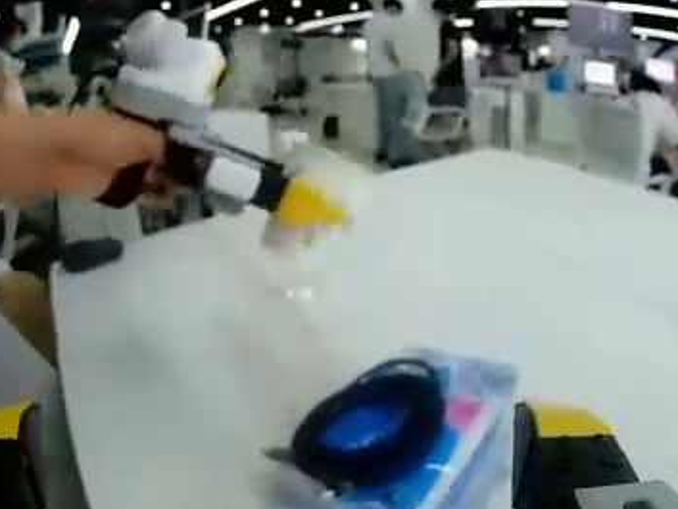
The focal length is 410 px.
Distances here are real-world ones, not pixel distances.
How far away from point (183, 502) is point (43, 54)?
5100 mm

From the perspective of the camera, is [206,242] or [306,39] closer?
[206,242]

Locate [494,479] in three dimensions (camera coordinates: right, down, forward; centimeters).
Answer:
(10.6, 14.5, 22.4)

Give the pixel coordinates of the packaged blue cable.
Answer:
(390, 461)

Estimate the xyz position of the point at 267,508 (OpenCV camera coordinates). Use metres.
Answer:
(-0.038, 0.160, 0.218)

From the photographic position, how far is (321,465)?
21.1 cm

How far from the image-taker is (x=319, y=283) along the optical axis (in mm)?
479

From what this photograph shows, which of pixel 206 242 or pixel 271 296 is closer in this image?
pixel 271 296

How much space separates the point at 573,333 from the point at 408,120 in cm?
306.8

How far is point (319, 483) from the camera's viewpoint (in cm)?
20.1

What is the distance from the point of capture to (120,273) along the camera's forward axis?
19.74 inches

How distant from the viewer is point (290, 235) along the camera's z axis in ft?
0.949

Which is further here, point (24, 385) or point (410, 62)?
point (410, 62)

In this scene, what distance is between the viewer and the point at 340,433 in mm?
251

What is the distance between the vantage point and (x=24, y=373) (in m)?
0.271

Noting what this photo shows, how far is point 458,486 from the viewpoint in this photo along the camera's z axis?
0.214m

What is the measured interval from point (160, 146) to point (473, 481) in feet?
0.980

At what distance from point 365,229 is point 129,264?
1.173 ft
